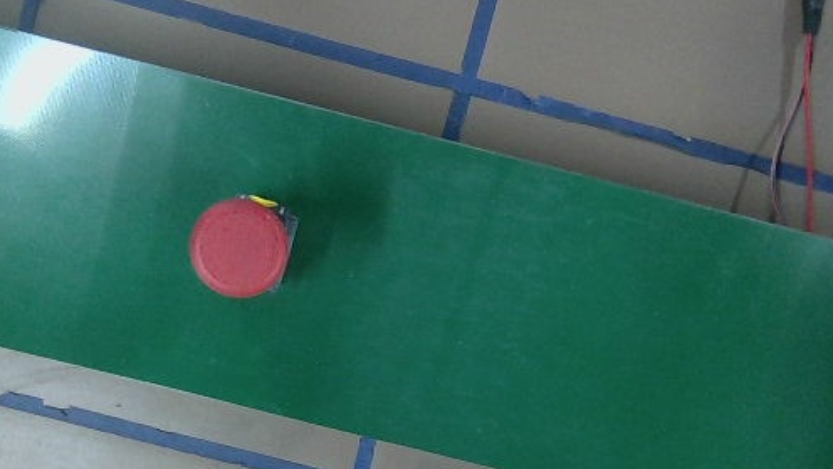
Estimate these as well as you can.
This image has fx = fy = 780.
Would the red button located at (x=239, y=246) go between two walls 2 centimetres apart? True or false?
false
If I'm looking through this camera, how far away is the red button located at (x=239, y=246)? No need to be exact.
31 centimetres
